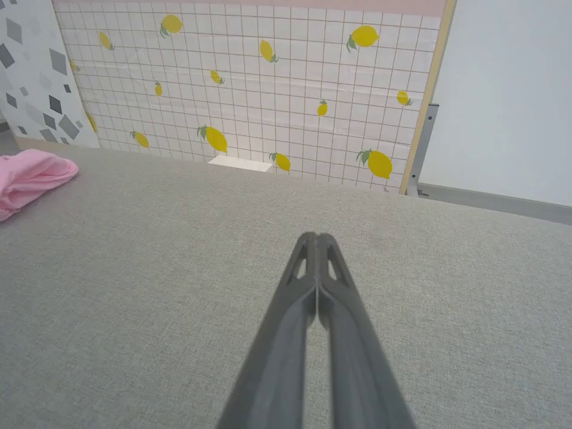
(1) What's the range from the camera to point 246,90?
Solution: It's about 37.5 in away.
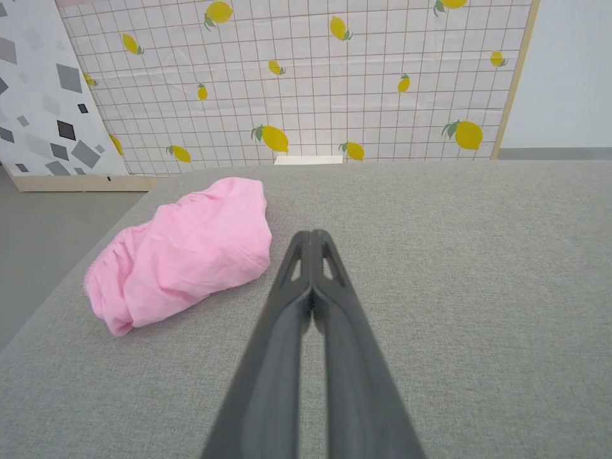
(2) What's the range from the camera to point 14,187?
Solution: It's about 52.7 in away.
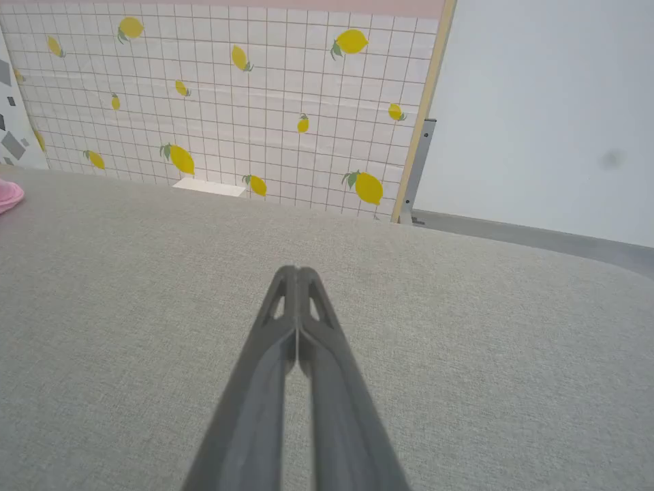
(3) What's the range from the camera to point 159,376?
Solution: It's about 9.5 in away.
